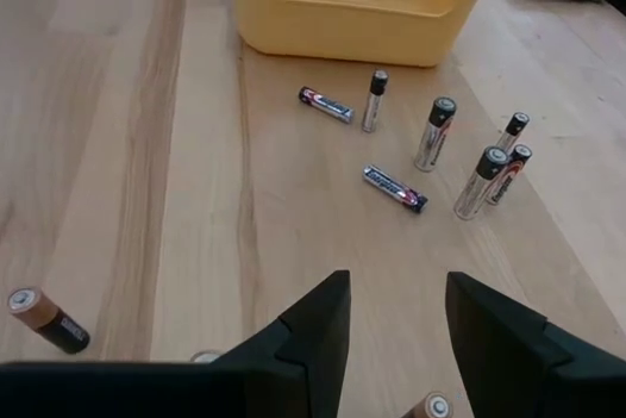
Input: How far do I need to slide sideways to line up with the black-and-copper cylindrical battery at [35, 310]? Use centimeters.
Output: 12.1 centimeters left
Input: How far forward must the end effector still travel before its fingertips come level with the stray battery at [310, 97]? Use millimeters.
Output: 190 millimeters
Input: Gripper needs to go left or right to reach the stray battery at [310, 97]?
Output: Left
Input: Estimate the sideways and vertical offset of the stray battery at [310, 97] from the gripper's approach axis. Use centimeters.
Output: 5.0 centimeters left / 3.9 centimeters up
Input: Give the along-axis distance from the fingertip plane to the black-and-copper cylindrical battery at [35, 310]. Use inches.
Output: 0.5 inches
